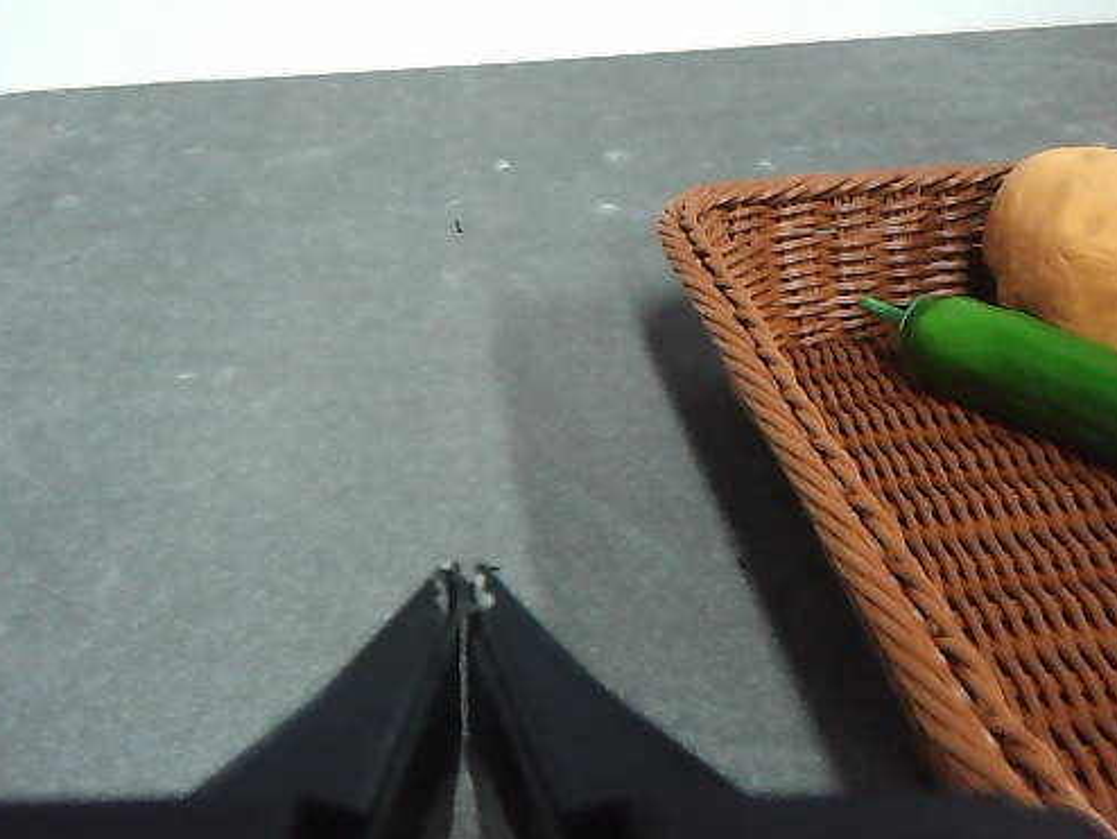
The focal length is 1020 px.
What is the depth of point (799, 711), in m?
0.25
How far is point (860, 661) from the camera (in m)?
0.27
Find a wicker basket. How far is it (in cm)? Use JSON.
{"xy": [1000, 561], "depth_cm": 27.4}
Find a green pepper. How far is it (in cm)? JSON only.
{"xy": [996, 358], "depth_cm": 31.6}
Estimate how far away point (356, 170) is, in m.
0.57
